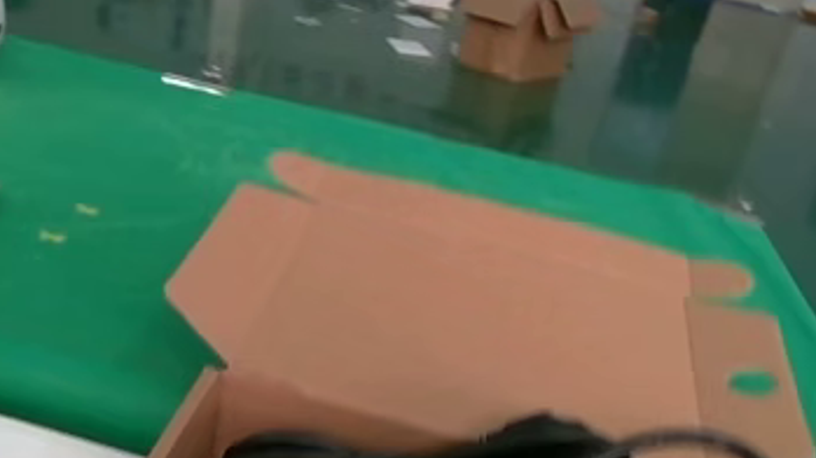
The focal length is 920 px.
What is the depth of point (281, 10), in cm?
460.5
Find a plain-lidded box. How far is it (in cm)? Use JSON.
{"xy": [527, 19], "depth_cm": 377.9}
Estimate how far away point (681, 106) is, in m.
4.36
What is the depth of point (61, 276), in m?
0.56
